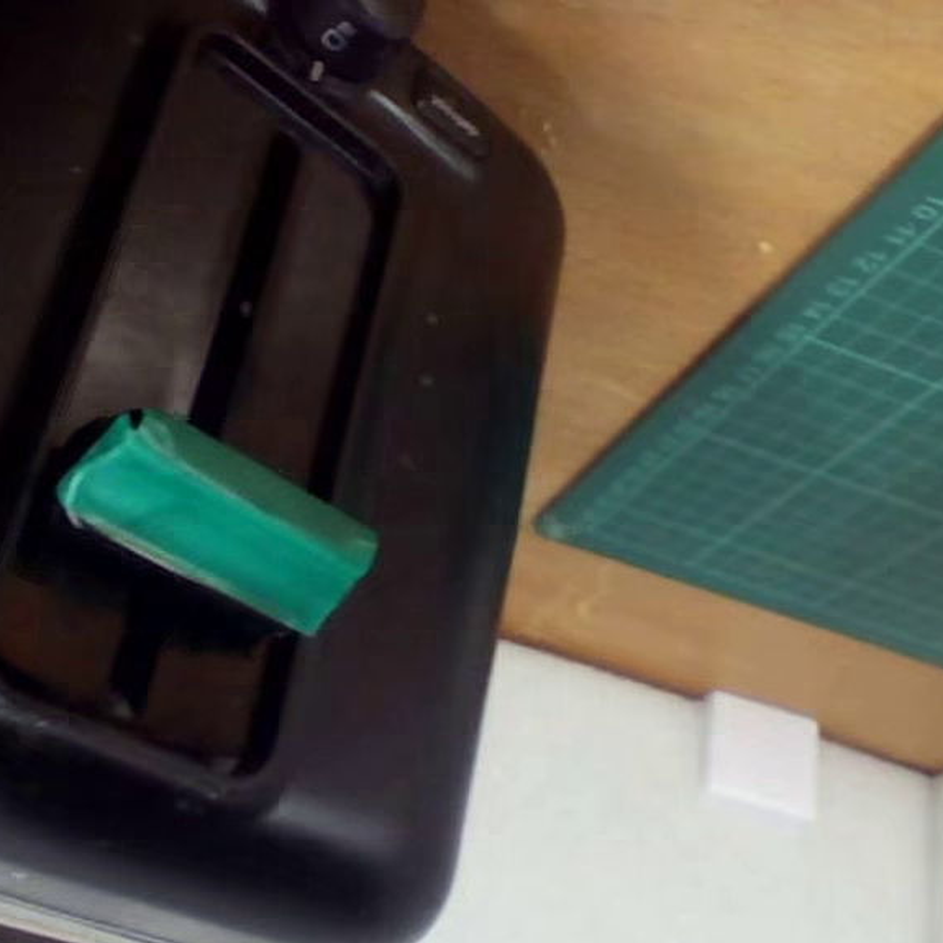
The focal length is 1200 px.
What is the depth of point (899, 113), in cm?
37.8
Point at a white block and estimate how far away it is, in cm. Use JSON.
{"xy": [758, 735], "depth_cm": 74.6}
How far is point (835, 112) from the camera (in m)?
0.383
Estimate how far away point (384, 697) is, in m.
0.280
